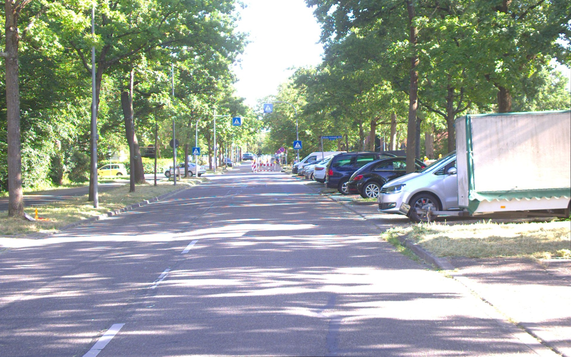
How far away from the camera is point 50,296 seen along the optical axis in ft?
40.8

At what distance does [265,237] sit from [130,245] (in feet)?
8.77

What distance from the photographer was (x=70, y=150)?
61850 mm

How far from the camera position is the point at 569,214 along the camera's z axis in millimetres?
20969

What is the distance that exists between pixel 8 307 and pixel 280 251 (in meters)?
6.45

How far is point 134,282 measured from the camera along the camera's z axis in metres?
13.8

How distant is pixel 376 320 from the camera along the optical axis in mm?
9854

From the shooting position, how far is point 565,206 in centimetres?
2005

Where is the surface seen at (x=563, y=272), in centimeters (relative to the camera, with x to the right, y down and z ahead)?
(371, 128, 1350)

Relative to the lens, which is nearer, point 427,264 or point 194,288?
point 194,288

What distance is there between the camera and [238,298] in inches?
447

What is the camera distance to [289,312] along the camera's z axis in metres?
10.2

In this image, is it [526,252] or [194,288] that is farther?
[526,252]

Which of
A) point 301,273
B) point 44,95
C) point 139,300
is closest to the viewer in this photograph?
point 139,300

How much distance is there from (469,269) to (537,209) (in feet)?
21.9

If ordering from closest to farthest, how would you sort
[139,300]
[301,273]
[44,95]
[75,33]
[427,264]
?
[139,300], [301,273], [427,264], [75,33], [44,95]

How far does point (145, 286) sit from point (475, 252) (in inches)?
198

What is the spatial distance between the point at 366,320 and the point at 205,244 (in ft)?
30.8

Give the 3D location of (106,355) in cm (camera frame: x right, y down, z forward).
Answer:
(-143, 145, 824)

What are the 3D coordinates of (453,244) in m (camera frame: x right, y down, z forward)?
(2.66, 1.09, 15.98)

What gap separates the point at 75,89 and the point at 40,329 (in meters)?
35.5

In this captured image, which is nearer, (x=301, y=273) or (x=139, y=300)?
(x=139, y=300)

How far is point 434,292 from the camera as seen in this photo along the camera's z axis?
38.9ft
